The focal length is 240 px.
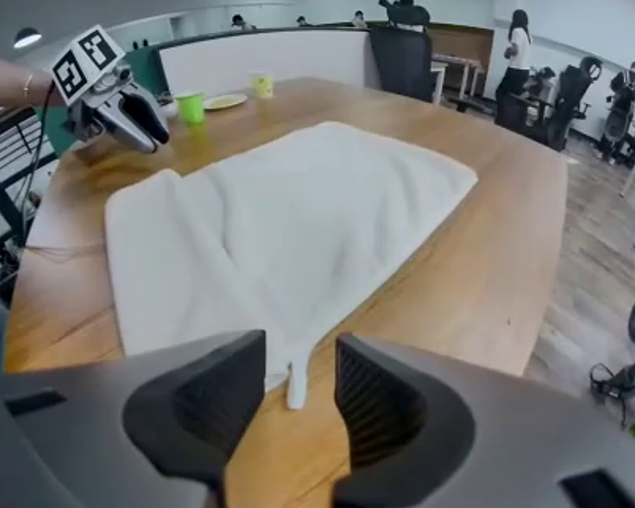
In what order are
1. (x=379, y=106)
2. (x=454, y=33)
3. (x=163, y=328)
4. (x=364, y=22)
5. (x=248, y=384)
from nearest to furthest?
(x=248, y=384), (x=163, y=328), (x=379, y=106), (x=454, y=33), (x=364, y=22)

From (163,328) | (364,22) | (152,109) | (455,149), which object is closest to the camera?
(163,328)

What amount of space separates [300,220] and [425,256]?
0.135m

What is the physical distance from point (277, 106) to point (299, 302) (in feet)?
1.895

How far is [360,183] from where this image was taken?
30.4 cm

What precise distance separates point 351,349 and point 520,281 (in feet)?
0.699

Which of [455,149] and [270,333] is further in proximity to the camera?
[455,149]

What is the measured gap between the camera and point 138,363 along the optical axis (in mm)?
72

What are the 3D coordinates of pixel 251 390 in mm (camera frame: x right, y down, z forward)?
(-30, 66, 106)

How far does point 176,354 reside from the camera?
8.4 centimetres

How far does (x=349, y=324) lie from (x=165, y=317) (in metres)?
0.152

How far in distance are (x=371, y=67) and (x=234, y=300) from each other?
146.7 centimetres

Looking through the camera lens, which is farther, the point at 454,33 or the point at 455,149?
the point at 454,33

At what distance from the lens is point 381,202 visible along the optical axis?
278 millimetres

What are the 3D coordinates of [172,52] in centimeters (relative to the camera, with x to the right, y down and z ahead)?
(-46.4, -62.9, 51.6)

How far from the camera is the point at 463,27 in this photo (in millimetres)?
2759

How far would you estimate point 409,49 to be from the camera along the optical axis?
102.6cm

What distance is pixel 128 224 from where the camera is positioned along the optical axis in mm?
252

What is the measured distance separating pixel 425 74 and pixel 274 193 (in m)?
1.516

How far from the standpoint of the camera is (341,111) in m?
0.521

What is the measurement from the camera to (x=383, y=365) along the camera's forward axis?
3.24 inches

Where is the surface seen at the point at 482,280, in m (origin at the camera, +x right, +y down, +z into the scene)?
(0.157, 0.029, 0.205)

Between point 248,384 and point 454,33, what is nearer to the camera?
point 248,384
